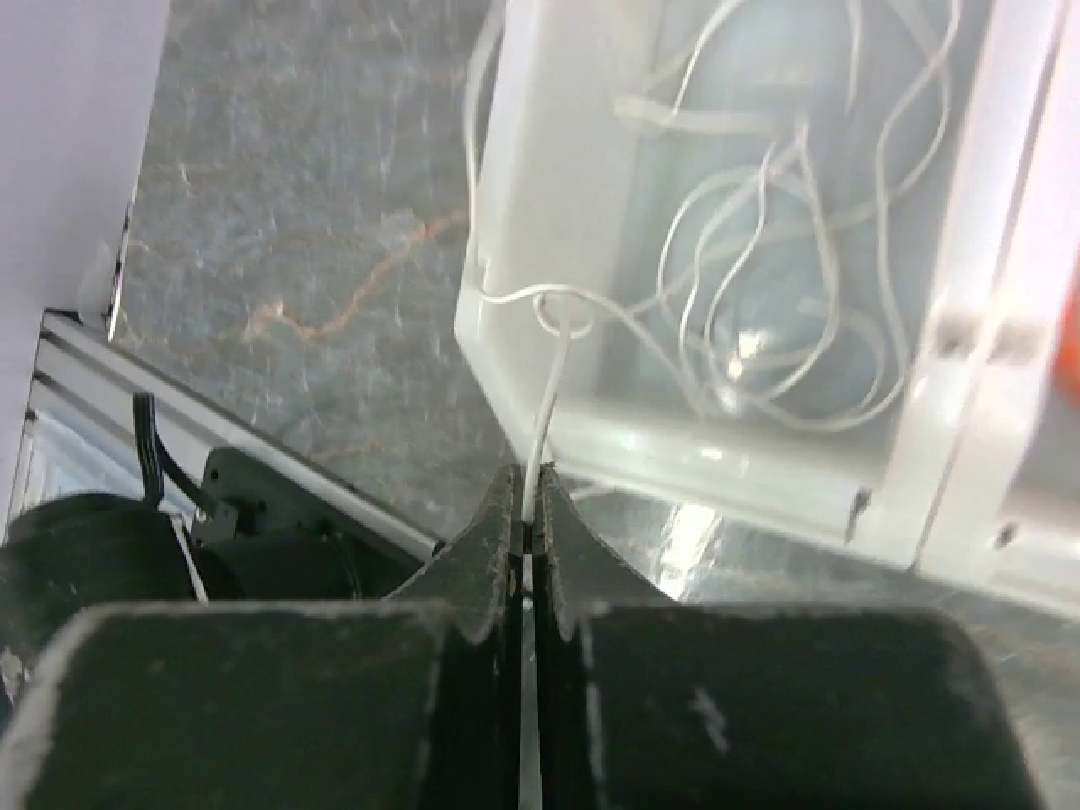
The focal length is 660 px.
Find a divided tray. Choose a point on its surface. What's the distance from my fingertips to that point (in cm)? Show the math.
Where the fingertips would meet: pixel (527, 487), depth ≈ 14.9 cm
Divided tray: pixel (709, 466), depth ≈ 18.1 cm
Ahead = object depth - fingertip depth = 18.1 - 14.9 = 3.2 cm
Right of the fingertips ≈ 4.9 cm
Down from the fingertips ≈ -0.2 cm
Straight-line distance = sqrt(ahead^2 + right^2 + down^2) = sqrt(3.2^2 + 4.9^2 + (-0.2)^2) = 5.9 cm
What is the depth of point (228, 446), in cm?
35.1
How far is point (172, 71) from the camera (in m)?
0.377
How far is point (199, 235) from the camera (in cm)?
36.4
